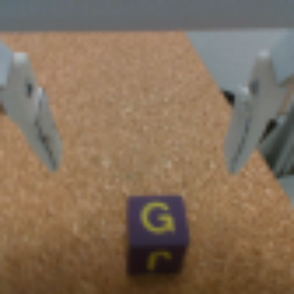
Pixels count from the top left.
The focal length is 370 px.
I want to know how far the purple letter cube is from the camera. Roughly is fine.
21 cm.
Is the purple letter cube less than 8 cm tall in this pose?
Yes.
